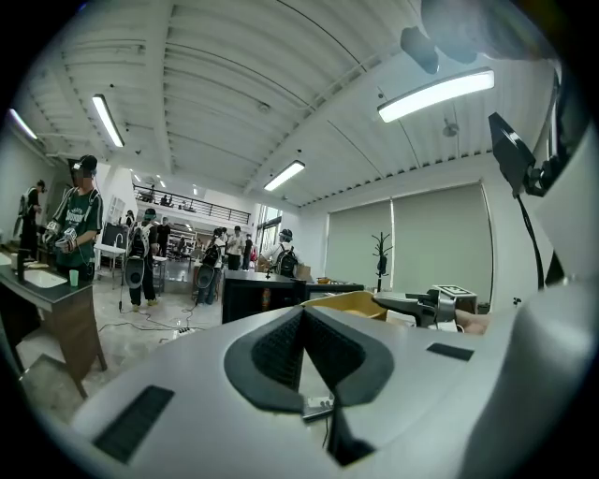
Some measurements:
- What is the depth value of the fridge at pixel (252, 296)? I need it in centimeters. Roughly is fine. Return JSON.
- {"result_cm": 73}
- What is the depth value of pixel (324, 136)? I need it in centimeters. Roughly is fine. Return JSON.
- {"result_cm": 168}
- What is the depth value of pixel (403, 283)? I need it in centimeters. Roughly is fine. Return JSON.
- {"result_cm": 216}
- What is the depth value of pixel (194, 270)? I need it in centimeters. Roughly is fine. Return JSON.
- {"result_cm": 258}
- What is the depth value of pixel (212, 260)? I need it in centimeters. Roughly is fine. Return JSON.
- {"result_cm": 249}
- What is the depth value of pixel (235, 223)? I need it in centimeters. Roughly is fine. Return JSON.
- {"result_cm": 543}
